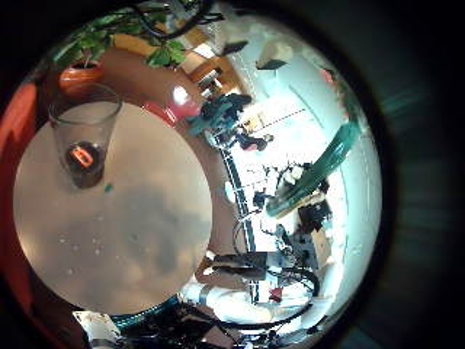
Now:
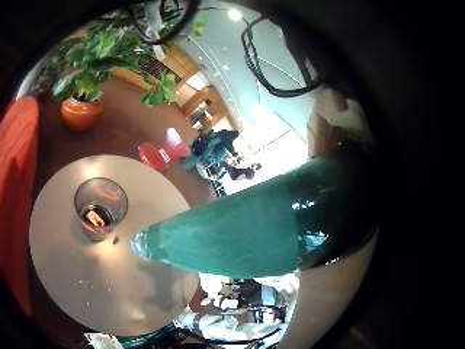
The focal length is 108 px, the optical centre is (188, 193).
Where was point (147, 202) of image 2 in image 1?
[151, 149]
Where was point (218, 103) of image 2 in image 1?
[230, 72]
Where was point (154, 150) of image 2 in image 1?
[160, 109]
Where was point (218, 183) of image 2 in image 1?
[227, 153]
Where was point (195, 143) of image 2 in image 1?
[204, 107]
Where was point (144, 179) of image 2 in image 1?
[148, 125]
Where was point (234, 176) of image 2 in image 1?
[245, 146]
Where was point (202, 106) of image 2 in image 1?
[212, 74]
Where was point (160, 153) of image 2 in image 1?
[167, 113]
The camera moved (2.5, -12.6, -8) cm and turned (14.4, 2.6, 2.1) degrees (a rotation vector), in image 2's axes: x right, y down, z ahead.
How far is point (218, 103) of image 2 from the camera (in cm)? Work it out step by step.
In image 1: (230, 72)
Lens distortion: too large to triangulate
Estimated depth ≈ 491.0 cm
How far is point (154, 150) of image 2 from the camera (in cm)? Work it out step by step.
In image 1: (160, 109)
Lens distortion: too large to triangulate
Estimated depth ≈ 144.8 cm
